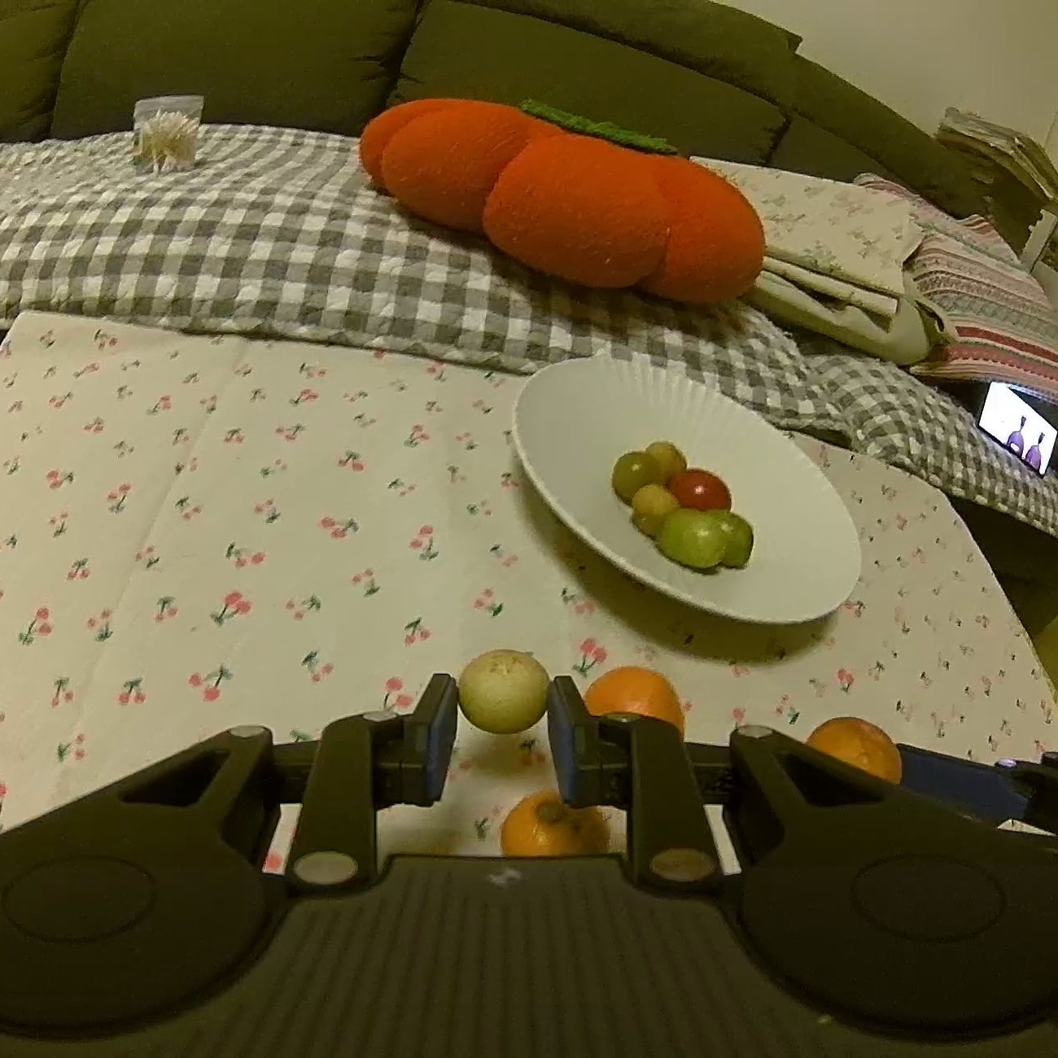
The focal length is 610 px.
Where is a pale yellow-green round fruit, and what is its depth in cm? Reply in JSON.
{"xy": [503, 691], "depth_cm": 15.4}
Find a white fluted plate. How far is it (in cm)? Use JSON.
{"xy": [780, 561], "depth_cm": 31.1}
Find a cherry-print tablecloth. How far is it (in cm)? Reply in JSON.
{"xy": [185, 521], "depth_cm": 25.1}
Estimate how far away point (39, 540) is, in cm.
21.8
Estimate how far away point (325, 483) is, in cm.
29.1
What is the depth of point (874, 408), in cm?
50.9
